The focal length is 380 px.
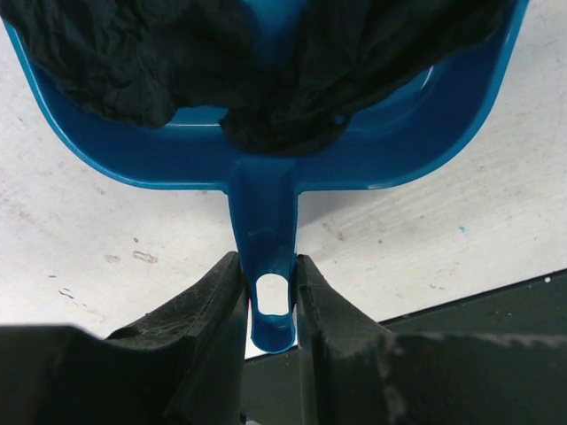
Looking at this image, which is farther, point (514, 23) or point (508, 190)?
point (508, 190)

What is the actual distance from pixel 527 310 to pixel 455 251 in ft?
0.225

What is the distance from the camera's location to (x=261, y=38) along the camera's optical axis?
10.4 centimetres

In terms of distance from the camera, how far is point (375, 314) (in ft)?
0.691

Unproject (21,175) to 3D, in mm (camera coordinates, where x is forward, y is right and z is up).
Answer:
(151, -104, 15)

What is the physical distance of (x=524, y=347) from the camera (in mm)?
33

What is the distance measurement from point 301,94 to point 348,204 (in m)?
0.062

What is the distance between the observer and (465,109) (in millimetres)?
101

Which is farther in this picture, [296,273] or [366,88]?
[296,273]

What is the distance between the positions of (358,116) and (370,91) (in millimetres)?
20

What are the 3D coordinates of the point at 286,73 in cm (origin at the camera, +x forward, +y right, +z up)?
(10.5, 0.1, 3.8)

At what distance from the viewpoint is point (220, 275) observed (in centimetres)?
11.4

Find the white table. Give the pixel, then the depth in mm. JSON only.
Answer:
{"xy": [42, 239], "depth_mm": 178}

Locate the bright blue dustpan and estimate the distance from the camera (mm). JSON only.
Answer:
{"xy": [266, 199], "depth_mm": 122}

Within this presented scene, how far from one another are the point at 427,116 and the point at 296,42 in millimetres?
45

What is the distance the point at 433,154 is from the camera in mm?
107

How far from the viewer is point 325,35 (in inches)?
3.81

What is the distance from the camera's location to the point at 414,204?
0.505 feet

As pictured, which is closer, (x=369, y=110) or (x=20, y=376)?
(x=20, y=376)
